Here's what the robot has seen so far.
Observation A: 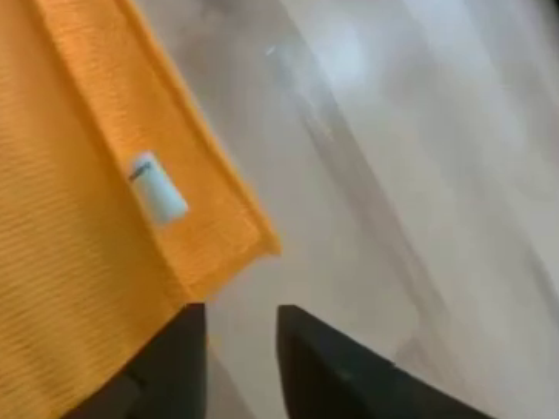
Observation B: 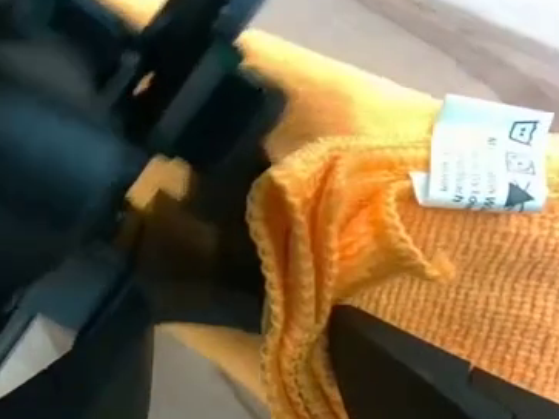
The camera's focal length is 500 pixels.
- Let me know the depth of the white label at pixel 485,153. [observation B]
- Approx. 11.0 centimeters.
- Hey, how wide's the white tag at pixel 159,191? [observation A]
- Approx. 1.0 centimeters.
